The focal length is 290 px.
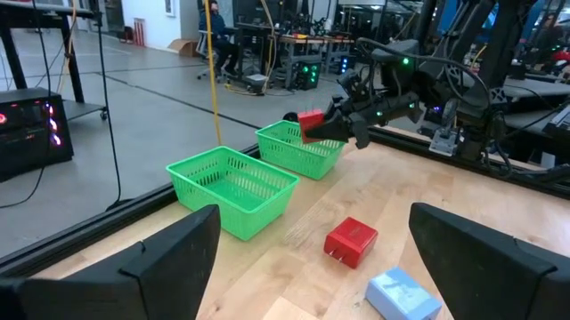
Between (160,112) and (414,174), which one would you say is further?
(160,112)

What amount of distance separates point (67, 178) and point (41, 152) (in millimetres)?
318

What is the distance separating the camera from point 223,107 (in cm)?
359.5

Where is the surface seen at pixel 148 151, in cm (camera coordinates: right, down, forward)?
(-111.5, -9.0, 230.3)

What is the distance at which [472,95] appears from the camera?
0.595 meters

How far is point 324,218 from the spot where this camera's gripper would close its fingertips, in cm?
31.8

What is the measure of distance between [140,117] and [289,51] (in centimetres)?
268.5

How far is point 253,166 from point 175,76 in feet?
15.946

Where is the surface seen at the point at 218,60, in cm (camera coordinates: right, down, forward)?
(-114.1, -170.9, 477.3)

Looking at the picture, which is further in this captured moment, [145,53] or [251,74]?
[145,53]

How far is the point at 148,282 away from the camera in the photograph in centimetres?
6.2

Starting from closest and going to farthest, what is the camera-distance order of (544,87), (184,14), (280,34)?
(544,87), (280,34), (184,14)

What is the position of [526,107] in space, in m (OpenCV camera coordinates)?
(0.772, -0.180, 0.920)

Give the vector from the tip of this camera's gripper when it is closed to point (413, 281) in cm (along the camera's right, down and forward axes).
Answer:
(11.5, 9.8, 17.3)

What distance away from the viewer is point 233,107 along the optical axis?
11.961ft

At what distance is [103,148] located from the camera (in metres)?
2.283

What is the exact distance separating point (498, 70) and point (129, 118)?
3067 mm

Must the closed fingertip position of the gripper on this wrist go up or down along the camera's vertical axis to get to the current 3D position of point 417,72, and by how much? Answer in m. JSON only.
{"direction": "up", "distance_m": 0.173}

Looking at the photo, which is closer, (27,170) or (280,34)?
(27,170)

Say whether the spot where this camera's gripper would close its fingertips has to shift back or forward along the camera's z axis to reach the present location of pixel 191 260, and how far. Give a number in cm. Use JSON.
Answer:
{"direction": "back", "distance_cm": 2.8}

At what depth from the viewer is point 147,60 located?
5505 millimetres

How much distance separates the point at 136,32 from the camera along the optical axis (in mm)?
6217

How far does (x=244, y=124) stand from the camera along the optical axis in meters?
3.160

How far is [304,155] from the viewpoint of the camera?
49.4 cm

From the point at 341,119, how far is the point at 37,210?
1818 mm

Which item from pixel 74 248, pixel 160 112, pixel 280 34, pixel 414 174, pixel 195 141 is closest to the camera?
pixel 74 248

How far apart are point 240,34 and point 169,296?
4.819 meters
